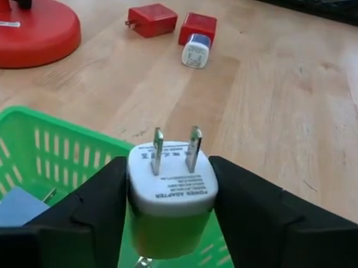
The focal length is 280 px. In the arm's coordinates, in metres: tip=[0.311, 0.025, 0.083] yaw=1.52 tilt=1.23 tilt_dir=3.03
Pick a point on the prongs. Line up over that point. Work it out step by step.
Prongs: pixel (157, 152)
Going straight down, the gripper lands at: (165, 165)
Offset right in the picture ≈ -0.008 m
Offset up in the picture ≈ -0.009 m, ignoring height (the point only appears above the landing spot because of the viewpoint)
Picture right, in the arm's axes = (cos(yaw), sin(yaw)) = (cos(1.52), sin(1.52)) = (0.051, 0.999)
Picture up, in the arm's axes = (-sin(yaw), cos(yaw)) = (-0.999, 0.051)
Move = offset right · picture right + offset up · picture up = -0.008 · (0.051, 0.999) + (-0.009) · (-0.999, 0.051) = (0.009, -0.008) m
Target = tip + move = (0.311, 0.025) + (0.009, -0.008) = (0.320, 0.017) m
Distance to move = √(0.009² + (-0.008)²) = 0.012 m
Lined up before moving (within 0.02 m)? 0.012 < 0.02, so yes
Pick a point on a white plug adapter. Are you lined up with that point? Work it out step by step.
White plug adapter: pixel (170, 191)
Going straight down, the gripper lands at: (165, 165)
Offset right in the picture ≈ -0.003 m
Offset up in the picture ≈ -0.021 m
Picture right, in the arm's axes = (cos(yaw), sin(yaw)) = (cos(1.52), sin(1.52)) = (0.051, 0.999)
Picture up, in the arm's axes = (-sin(yaw), cos(yaw)) = (-0.999, 0.051)
Move = offset right · picture right + offset up · picture up = -0.003 · (0.051, 0.999) + (-0.021) · (-0.999, 0.051) = (0.021, -0.004) m
Target = tip + move = (0.311, 0.025) + (0.021, -0.004) = (0.332, 0.021) m
Distance to move = √(0.021² + (-0.004)²) = 0.021 m
Lined up (within 0.02 m)? 0.021 ≥ 0.02, so no
